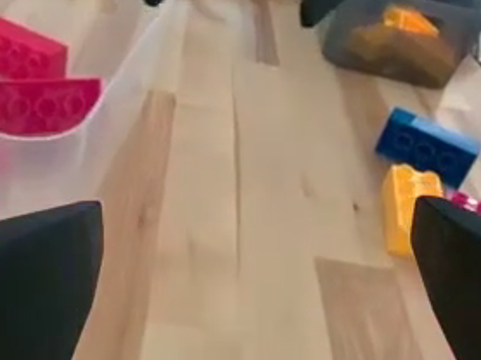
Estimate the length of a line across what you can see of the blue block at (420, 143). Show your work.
Physical size ≈ 6.2 cm
Edges: (384, 127), (469, 166)
Size in the image = sqrt((469 - 384)^2 + (166 - 127)^2) = 94 px
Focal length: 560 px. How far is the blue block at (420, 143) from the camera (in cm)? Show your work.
Distance = focal length * physical size / size in the image = 560 * 6.2 / 94 = 36.9 cm
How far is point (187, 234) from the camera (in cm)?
30.5
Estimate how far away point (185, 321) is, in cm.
25.8
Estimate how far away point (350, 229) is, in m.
0.336
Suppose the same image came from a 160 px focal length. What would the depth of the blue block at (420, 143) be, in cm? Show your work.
Distance = focal length * physical size / size in the image = 160 * 6.2 / 94 = 10.6 cm
